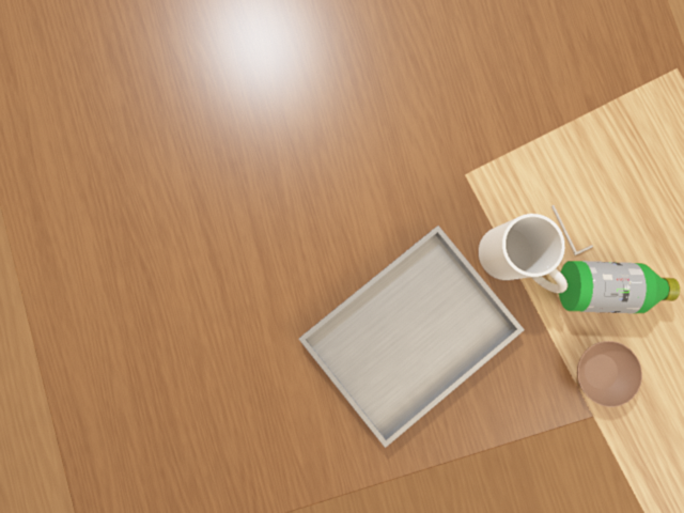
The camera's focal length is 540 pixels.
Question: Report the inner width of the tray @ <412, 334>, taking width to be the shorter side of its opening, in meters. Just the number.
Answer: 0.16

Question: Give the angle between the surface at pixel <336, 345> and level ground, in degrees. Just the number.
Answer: 0

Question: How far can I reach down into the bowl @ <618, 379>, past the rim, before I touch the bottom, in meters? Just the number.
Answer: 0.02

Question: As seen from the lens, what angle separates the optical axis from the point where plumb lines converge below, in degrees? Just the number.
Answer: 5

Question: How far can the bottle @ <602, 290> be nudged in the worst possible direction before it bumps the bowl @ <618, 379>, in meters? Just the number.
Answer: 0.04

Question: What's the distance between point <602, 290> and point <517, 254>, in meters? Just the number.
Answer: 0.11

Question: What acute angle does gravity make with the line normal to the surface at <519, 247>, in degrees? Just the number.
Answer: 0

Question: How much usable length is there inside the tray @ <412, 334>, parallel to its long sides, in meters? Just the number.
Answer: 0.22

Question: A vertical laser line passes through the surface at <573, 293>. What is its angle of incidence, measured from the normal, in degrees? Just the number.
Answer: 90

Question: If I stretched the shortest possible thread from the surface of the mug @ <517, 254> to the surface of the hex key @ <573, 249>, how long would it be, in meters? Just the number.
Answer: 0.05

